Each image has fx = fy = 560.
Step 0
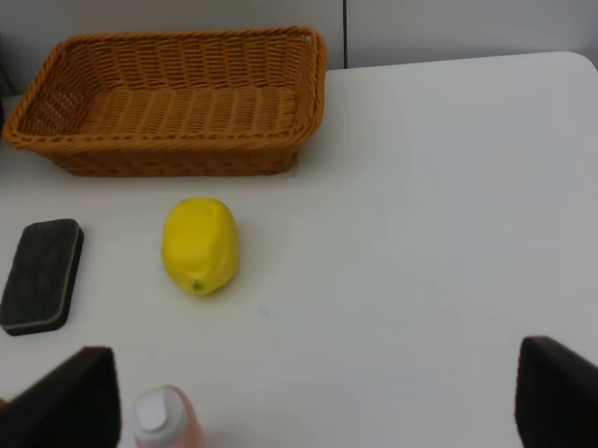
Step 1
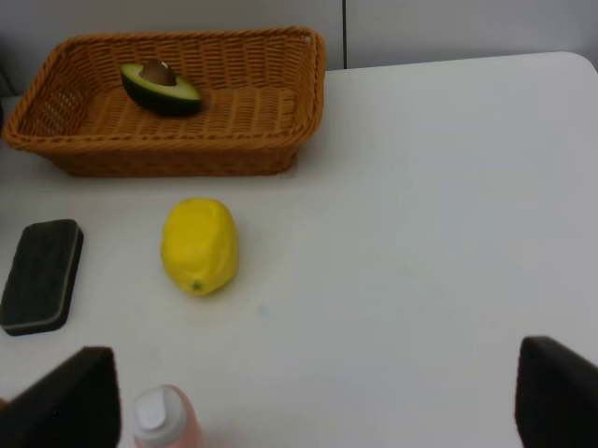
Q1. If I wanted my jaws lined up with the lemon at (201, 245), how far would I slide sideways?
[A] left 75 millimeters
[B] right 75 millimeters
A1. [A] left 75 millimeters

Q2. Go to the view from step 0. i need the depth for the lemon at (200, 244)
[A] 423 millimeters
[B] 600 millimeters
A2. [A] 423 millimeters

